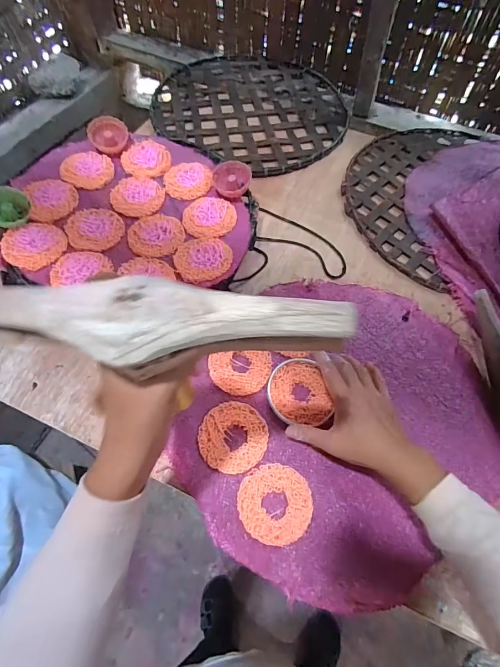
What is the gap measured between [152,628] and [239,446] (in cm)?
102.2

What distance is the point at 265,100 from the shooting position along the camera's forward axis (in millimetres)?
781

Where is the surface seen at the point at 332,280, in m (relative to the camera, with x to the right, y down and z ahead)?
(0.124, -0.080, 0.547)

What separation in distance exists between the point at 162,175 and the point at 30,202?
7.89 inches

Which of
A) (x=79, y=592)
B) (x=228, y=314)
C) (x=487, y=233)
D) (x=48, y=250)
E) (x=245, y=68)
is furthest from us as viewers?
(x=245, y=68)

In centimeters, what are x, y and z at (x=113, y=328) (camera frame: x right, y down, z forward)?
(-8.2, -0.3, 21.9)

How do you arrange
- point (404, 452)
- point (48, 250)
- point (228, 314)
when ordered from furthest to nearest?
point (48, 250) → point (404, 452) → point (228, 314)

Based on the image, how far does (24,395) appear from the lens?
451 mm

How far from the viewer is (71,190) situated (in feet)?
1.818

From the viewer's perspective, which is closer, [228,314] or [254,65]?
[228,314]

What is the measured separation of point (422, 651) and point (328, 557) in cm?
105.0

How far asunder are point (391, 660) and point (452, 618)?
0.958 meters

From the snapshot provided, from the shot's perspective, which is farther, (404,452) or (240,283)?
(240,283)

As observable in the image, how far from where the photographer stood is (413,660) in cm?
104.4

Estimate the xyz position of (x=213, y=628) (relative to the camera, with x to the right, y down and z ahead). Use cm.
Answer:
(-10.8, 86.3, 106.6)

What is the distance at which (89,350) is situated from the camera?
22.1 centimetres

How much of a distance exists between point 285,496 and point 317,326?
0.866 ft

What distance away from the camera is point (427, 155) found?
27.00 inches

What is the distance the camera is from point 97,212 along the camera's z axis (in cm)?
54.4

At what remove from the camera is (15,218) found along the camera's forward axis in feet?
1.707

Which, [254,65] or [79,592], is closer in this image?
[79,592]

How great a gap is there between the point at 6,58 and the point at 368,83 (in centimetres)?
80.4

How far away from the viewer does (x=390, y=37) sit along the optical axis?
743mm
